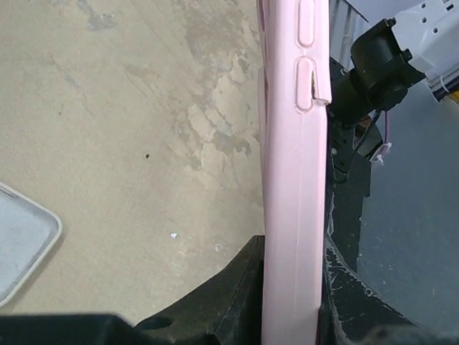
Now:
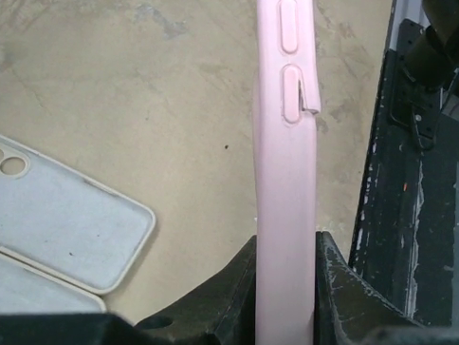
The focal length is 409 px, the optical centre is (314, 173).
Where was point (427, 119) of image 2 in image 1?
[341, 153]
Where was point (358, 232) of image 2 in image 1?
hidden
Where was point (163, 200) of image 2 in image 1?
[71, 206]
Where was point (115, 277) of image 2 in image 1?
[4, 292]
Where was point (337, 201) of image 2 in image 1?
[254, 224]
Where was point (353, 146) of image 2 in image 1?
hidden
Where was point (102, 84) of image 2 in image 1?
[9, 66]
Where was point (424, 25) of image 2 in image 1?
[346, 66]
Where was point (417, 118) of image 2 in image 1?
[333, 151]
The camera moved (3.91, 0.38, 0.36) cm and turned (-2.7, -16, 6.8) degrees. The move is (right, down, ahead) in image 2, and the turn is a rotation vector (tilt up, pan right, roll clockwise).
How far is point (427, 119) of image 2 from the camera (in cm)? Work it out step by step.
In image 1: (341, 153)
Lens distortion: small
Without the rotation = (341, 153) rotated by (2.7, 16, -6.8) degrees = (457, 121)
Shift in x = 457 - 427 = 30 px
Pixels from centre = 457 - 314 = 143 px
Depth = (focal length · move right - pixels from centre · move ahead) / shift = (409 · 3.91 - 143 · 0.36) / 30 = (1599.19 - 51.48) / 30 = 1547.71 / 30 = 51.6 cm
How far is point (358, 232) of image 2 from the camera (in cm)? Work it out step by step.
In image 1: hidden, so can't triangulate
Estimated depth ≈ 41.1 cm
